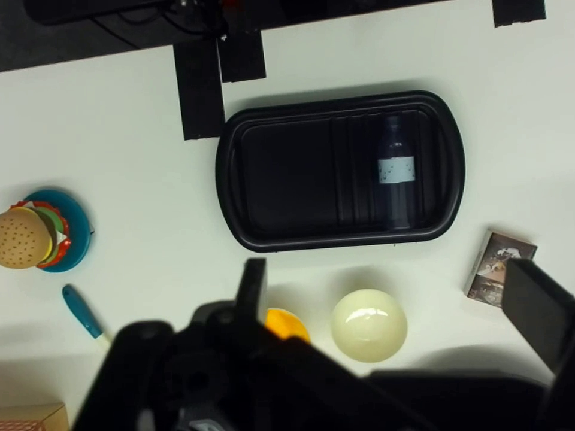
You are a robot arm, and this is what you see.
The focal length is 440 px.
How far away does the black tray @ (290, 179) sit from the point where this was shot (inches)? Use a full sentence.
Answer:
In this image, the depth of the black tray @ (290, 179) is roughly 19 in.
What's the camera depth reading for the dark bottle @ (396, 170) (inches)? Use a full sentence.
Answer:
The dark bottle @ (396, 170) sits 17 in from the camera.
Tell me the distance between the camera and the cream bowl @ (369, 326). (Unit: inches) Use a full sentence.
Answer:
The cream bowl @ (369, 326) lies at roughly 19 in from the camera.
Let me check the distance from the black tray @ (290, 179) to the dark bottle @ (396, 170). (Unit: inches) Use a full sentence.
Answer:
Measured point to point, the black tray @ (290, 179) and the dark bottle @ (396, 170) are 5 in apart.
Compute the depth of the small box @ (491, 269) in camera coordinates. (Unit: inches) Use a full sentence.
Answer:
From the lens, the small box @ (491, 269) is about 18 in away.
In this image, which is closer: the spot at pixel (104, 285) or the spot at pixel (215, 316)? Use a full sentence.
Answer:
Between the spot at pixel (104, 285) and the spot at pixel (215, 316), the one closer to the camera is the spot at pixel (215, 316).
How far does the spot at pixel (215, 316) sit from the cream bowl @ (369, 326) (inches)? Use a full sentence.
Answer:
The distance of the cream bowl @ (369, 326) from the spot at pixel (215, 316) is about 16 in.
